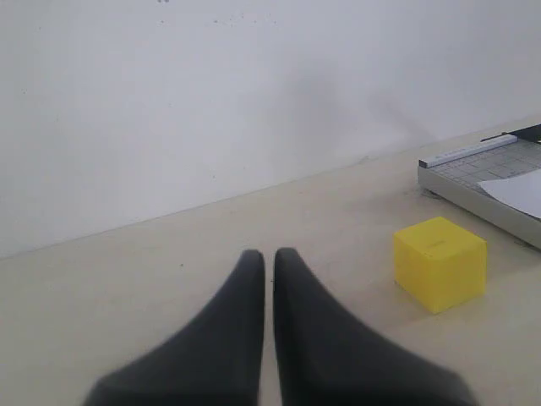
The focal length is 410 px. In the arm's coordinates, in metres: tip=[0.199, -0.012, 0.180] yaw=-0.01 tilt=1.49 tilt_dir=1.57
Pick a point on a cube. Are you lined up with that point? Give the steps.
Cube: at (439, 264)
Going straight down, the gripper lands: below the image
Gap right in the image: about 0.145 m
Gap up in the image: about 0.207 m
Image right, in the arm's axes = (cos(yaw), sin(yaw)) = (cos(-0.01), sin(-0.01)) = (1.000, -0.010)
Image up, in the arm's axes = (-sin(yaw), cos(yaw)) = (0.010, 1.000)
Move = gap right * image right + gap up * image up = 0.145 * (1.000, -0.010) + 0.207 * (0.010, 1.000) = (0.147, 0.206) m
Target = tip + move = (0.199, -0.012) + (0.147, 0.206) = (0.346, 0.194) m
Distance to move = sqrt(0.147^2 + 0.206^2) = 0.253 m
Lined up (within 0.02 m)? 0.253 >= 0.02, so no
